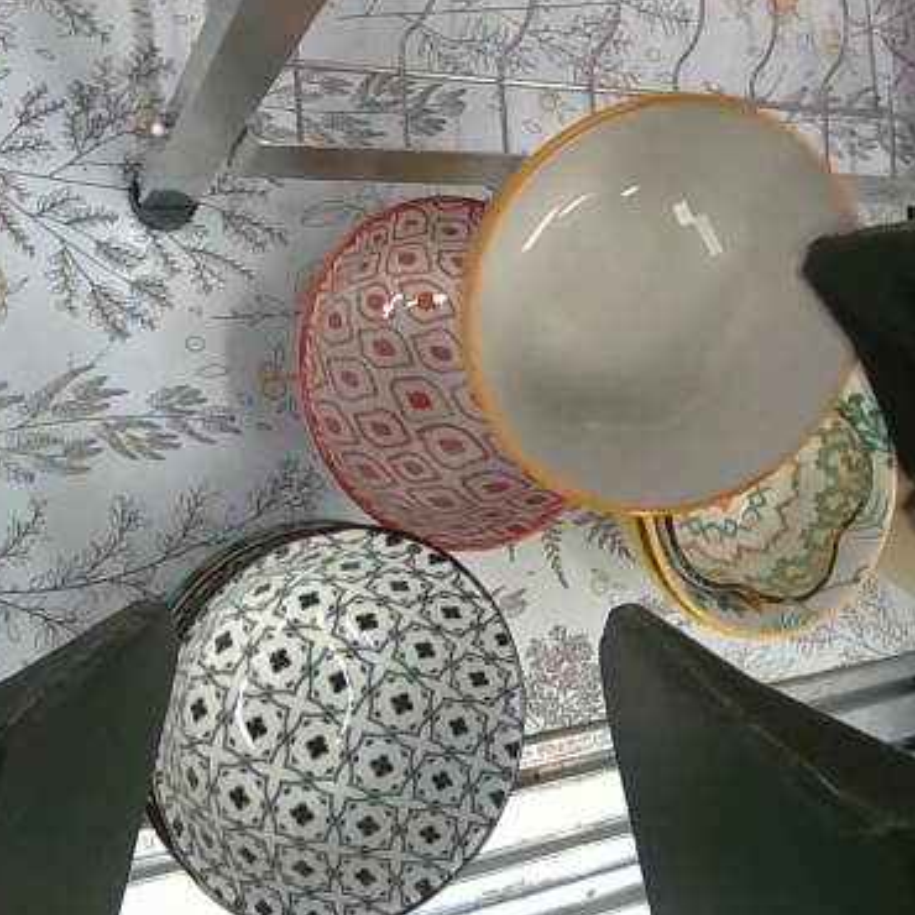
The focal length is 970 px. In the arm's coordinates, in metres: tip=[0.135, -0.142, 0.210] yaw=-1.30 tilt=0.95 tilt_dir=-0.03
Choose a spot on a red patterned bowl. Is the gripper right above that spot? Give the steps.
Red patterned bowl: pixel (406, 438)
Spot straight below the gripper: (224, 580)
Offset right in the image: about 0.067 m
Offset up in the image: about 0.044 m
Image right, in the arm's axes = (cos(yaw), sin(yaw)) = (cos(-1.30), sin(-1.30)) = (0.267, -0.964)
Image up, in the arm's axes = (-sin(yaw), cos(yaw)) = (0.964, 0.267)
Move = offset right * image right + offset up * image up = 0.067 * (0.267, -0.964) + 0.044 * (0.964, 0.267) = (0.060, -0.053) m
Target = tip + move = (0.135, -0.142) + (0.060, -0.053) = (0.195, -0.195) m
Distance to move = sqrt(0.060^2 + (-0.053)^2) = 0.080 m
Lined up (within 0.02 m)? 0.080 >= 0.02, so no
